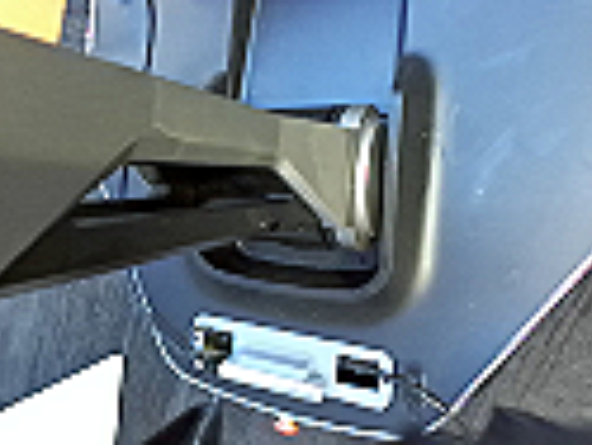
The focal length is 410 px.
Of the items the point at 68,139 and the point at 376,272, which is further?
the point at 376,272

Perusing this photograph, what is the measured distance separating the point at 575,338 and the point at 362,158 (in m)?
0.473

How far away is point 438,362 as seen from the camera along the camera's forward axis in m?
0.366

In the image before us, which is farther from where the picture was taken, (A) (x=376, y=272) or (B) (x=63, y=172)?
(A) (x=376, y=272)

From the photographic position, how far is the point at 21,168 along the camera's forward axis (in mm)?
109

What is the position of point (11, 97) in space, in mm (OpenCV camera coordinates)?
(-75, -33, 106)

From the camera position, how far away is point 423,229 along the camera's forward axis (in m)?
0.371

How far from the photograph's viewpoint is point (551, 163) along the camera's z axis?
0.337 meters

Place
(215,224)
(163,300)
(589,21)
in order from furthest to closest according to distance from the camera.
(163,300) → (589,21) → (215,224)

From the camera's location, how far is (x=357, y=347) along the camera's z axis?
15.36 inches

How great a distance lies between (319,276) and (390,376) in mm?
113

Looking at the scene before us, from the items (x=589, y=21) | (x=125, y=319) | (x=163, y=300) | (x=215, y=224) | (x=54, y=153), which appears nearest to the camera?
(x=54, y=153)

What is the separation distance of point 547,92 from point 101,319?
0.959 metres

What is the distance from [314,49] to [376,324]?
29.1 cm

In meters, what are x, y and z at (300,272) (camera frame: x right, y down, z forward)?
(0.005, 0.052, 0.432)

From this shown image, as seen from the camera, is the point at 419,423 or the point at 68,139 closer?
the point at 68,139

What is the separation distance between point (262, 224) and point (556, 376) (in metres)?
0.560

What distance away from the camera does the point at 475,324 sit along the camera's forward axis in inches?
13.96

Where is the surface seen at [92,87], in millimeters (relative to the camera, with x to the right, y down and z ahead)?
(-64, -42, 128)

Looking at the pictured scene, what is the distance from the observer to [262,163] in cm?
23.2

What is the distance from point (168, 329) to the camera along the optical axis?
1.590 ft

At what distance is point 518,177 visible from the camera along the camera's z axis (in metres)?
0.345

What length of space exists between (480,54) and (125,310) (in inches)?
33.56
